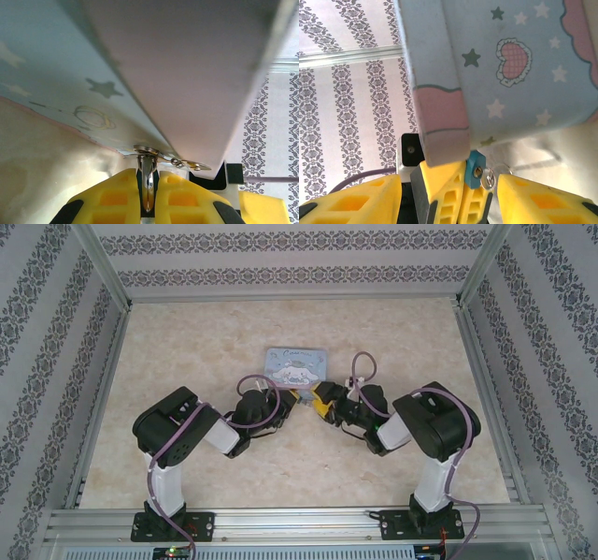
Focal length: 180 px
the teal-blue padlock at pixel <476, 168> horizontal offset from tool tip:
1.9 centimetres to the right
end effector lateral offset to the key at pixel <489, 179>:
3.0 centimetres to the right
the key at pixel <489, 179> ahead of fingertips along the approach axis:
3.2 centimetres
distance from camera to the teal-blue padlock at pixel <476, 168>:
12.6 centimetres
